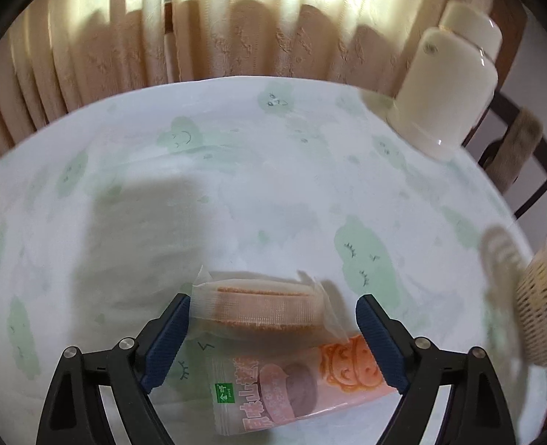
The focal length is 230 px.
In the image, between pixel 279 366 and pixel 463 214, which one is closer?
pixel 279 366

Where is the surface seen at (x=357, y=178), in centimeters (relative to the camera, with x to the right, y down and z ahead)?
(7.5, -4.0, 19.0)

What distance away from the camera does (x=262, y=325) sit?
107mm

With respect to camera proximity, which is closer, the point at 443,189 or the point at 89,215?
the point at 89,215

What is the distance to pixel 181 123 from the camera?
0.205 meters

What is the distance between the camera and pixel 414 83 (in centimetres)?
21.4

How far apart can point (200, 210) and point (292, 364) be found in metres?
0.113

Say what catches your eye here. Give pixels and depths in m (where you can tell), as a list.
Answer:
- clear-wrapped wafer snack (262, 308)
- pink packet (298, 385): 0.086 m

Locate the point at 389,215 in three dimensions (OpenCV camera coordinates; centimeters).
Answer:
(9.7, -0.7, 17.1)

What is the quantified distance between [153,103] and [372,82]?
0.918 meters

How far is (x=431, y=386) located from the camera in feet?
0.136

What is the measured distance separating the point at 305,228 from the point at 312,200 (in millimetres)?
27

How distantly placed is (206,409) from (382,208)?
0.190 meters

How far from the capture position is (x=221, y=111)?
22.3 cm

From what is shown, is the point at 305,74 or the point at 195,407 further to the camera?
the point at 305,74

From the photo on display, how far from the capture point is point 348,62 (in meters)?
0.693

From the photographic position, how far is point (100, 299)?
0.338 feet

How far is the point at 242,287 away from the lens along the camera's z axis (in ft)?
0.393
